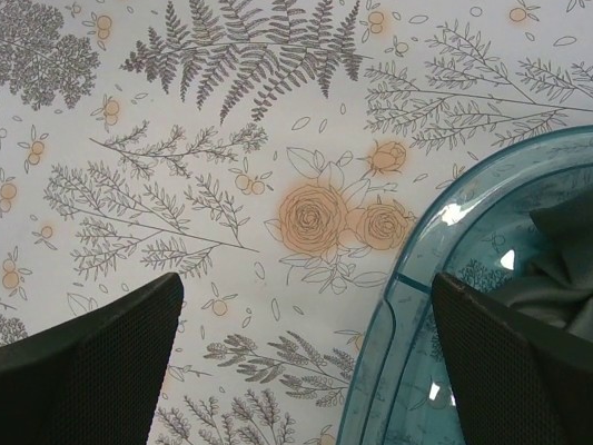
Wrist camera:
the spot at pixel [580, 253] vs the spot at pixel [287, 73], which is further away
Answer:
The spot at pixel [287, 73]
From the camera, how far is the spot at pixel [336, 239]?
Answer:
About 25.2 cm
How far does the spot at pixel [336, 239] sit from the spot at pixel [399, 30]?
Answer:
About 12.7 cm
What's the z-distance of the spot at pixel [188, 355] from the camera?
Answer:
About 26.6 cm
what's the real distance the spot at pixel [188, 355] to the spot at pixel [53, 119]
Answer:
About 18.3 cm
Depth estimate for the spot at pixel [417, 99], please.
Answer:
About 24.7 cm
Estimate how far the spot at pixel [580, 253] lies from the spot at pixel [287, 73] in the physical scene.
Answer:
About 18.4 cm
